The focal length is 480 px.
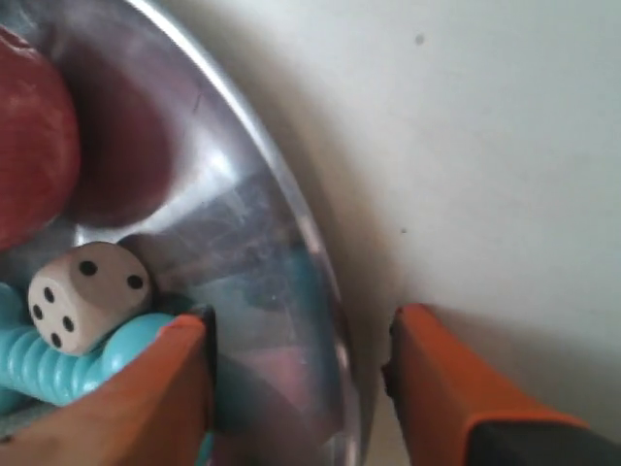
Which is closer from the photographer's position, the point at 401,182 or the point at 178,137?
the point at 401,182

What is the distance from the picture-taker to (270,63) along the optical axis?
123 millimetres

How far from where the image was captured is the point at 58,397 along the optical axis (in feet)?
0.524

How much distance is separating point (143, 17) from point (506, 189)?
0.101m

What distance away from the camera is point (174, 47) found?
0.126 metres

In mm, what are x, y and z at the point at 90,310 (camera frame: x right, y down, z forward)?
(-63, 28, 140)

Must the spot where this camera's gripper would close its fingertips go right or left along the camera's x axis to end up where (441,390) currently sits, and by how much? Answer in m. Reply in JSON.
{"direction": "right", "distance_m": 0.024}

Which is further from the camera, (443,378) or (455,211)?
(455,211)

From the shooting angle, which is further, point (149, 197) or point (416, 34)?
point (149, 197)

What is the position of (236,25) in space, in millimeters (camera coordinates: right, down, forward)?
(-19, -49, 125)

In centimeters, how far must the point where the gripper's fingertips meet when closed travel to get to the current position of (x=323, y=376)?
1.7

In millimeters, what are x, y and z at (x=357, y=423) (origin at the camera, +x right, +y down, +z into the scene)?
(13, 57, 130)

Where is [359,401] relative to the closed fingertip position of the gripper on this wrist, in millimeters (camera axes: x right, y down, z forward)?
(14, 19, 11)

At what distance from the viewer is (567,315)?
0.101 m

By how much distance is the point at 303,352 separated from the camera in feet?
0.435

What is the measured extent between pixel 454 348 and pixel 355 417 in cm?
4.9

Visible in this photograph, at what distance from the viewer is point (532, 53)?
0.303 ft

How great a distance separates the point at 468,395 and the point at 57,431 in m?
0.060

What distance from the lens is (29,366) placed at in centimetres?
16.6

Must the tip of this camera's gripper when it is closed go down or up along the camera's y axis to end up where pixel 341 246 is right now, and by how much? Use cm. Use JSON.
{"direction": "up", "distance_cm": 2.3}

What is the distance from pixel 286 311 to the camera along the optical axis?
0.132 m

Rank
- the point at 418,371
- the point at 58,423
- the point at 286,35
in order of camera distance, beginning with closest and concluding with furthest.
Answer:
the point at 58,423, the point at 418,371, the point at 286,35

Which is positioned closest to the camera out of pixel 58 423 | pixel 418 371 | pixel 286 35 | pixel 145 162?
pixel 58 423

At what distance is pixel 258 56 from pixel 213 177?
0.034m

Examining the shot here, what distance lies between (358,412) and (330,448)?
15 mm

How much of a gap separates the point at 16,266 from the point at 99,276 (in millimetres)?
67

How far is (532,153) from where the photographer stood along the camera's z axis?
9.7 cm
